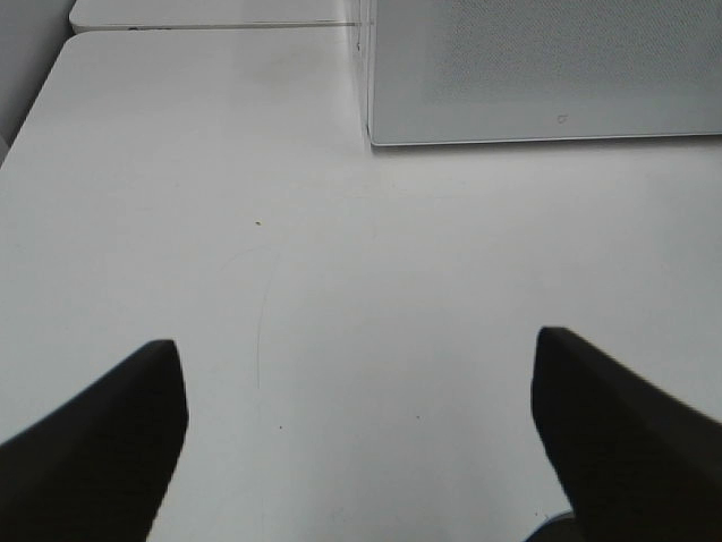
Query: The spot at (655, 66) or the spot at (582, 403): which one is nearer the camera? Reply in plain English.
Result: The nearer one is the spot at (582, 403).
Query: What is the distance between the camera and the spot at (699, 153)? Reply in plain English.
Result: Somewhere near 0.545 meters.
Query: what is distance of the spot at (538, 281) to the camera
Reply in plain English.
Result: Close to 0.450 meters.
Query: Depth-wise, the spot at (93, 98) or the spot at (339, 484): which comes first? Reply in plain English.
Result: The spot at (339, 484).
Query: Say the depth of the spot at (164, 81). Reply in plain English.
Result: Around 0.627 meters.
